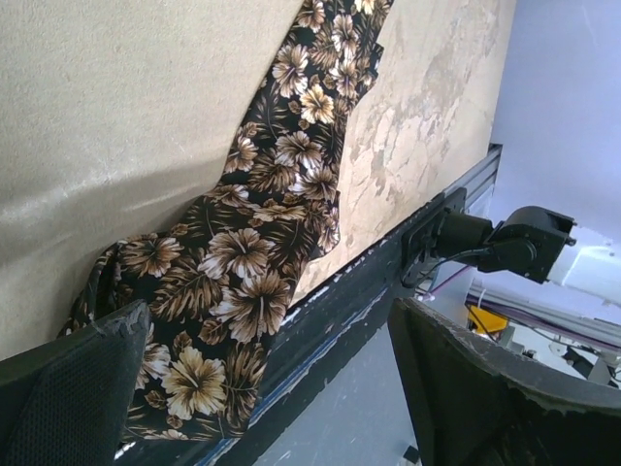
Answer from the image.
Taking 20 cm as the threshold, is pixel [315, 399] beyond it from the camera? Yes
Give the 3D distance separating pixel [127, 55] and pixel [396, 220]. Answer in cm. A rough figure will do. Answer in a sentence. The segment joining pixel [127, 55] and pixel [396, 220] has a length of 34 cm.
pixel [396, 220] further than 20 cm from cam Yes
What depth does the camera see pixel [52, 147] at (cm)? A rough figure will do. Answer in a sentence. From where the picture was taken, pixel [52, 147] is about 16 cm away.
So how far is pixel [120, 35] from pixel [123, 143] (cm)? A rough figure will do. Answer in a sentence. Pixel [123, 143] lies at a distance from pixel [120, 35] of about 4 cm.
